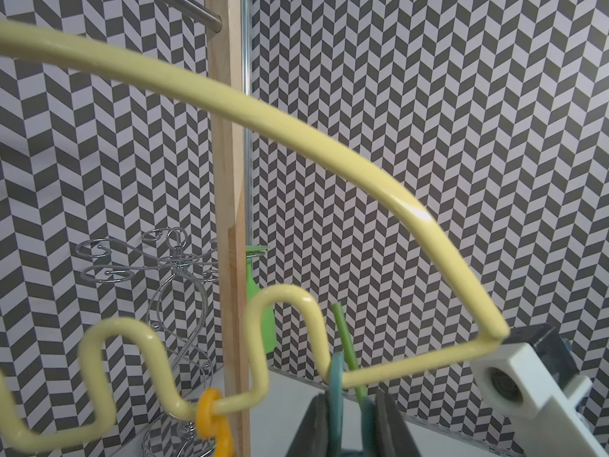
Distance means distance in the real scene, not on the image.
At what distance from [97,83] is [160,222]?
207 millimetres

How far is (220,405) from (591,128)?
0.615 m

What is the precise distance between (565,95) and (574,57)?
5.2cm

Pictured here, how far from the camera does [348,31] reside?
0.541 meters

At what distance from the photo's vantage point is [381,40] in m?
0.518

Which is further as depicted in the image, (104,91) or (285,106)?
(285,106)

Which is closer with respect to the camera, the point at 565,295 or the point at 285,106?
the point at 565,295

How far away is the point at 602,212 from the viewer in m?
0.409

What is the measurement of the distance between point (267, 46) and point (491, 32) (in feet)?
1.385

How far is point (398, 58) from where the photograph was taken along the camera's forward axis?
1.676 ft

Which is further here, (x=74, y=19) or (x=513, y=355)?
(x=74, y=19)

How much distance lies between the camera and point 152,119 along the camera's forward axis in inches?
19.71

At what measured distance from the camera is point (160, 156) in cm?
52.0

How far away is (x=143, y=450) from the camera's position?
19.13 inches

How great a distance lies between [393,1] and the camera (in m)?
0.501

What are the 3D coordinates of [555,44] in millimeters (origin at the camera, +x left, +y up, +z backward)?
(-400, 277, -411)

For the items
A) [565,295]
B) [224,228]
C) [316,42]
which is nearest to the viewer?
[224,228]

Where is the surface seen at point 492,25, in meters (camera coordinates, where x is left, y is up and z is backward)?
(-0.313, 0.316, -0.444)

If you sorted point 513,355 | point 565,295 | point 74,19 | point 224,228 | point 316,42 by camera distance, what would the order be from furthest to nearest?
point 316,42 > point 565,295 > point 74,19 > point 224,228 > point 513,355

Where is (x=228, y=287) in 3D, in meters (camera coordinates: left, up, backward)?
(0.070, -0.055, -0.275)

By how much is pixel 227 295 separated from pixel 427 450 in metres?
0.493

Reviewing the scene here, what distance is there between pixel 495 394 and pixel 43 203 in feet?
1.705

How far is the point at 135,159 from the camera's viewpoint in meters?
0.486
